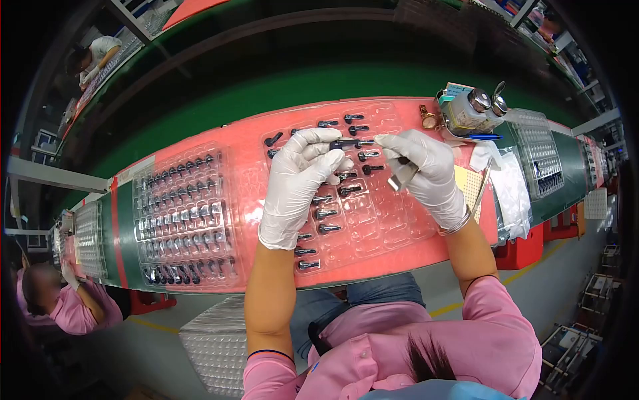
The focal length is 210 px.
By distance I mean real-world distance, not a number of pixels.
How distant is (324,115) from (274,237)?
0.222m

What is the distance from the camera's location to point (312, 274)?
34.0 cm

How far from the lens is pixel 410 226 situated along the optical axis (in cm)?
32.1

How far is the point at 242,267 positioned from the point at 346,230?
0.185m

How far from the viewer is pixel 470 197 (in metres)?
0.332

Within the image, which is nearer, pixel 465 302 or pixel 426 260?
pixel 465 302

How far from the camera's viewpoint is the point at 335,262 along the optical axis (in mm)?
335

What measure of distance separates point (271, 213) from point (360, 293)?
418 mm

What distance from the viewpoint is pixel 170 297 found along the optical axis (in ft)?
3.610

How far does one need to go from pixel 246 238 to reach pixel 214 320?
0.385 metres

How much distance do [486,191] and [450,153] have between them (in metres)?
0.247

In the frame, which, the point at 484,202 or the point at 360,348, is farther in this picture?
the point at 484,202

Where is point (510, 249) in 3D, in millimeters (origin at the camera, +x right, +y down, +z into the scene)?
(881, 174, 631)

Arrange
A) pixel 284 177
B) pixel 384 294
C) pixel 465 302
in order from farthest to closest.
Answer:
pixel 384 294
pixel 465 302
pixel 284 177

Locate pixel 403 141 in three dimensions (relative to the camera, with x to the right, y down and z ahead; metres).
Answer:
(0.090, -0.075, 0.199)

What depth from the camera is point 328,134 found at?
226 mm

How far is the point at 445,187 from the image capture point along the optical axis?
0.675 ft

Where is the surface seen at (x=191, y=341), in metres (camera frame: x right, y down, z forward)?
(-0.374, 0.377, 0.422)

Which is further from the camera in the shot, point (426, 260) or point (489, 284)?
point (426, 260)

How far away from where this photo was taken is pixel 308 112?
0.351 metres

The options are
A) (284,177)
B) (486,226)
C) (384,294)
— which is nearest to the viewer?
(284,177)

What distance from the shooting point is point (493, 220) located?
0.326 m

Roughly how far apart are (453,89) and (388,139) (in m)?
0.247
